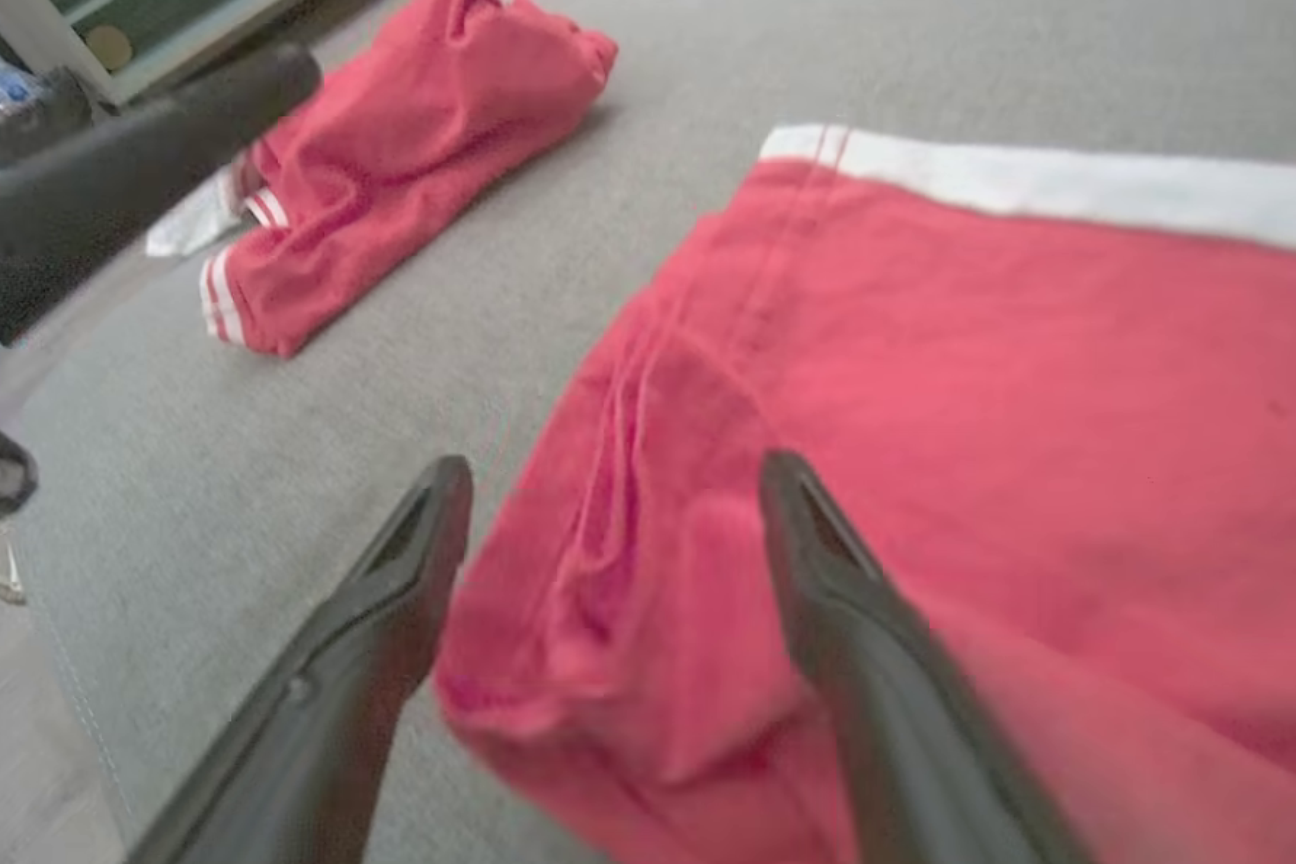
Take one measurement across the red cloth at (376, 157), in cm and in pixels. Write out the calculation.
True size ≈ 17.4 cm
Opposite edges: (204, 295), (554, 16)
Size in the image = √((554 − 204)² + (295 − 16)²) = 448 px
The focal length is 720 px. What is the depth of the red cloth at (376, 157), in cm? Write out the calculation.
Distance = focal length × true size / size in the image = 720 × 17.4 / 448 = 28.0 cm
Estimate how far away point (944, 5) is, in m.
0.284
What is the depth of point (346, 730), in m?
0.068
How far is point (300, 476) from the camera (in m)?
0.237
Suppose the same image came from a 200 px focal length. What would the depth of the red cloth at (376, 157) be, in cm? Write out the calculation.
Distance = focal length × true size / size in the image = 200 × 17.4 / 448 = 7.8 cm
